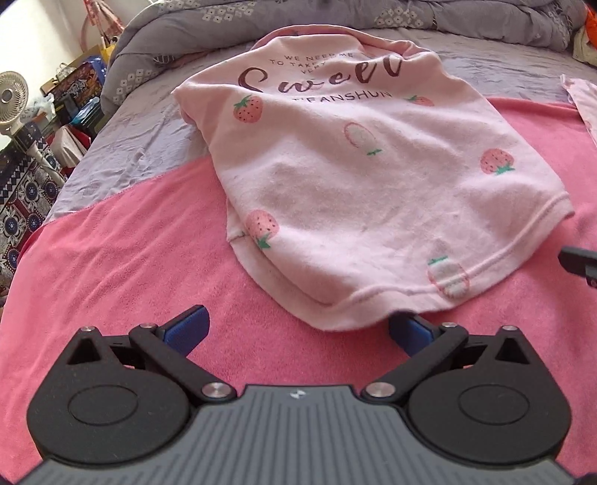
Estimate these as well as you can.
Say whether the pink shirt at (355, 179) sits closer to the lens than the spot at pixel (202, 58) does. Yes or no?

yes

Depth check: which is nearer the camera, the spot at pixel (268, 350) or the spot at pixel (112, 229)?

spot at pixel (268, 350)

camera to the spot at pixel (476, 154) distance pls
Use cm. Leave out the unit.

19.8

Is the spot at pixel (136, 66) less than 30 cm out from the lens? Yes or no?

no

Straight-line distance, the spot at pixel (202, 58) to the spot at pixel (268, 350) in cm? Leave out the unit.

79.1

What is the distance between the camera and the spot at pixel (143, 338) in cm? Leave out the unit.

8.1

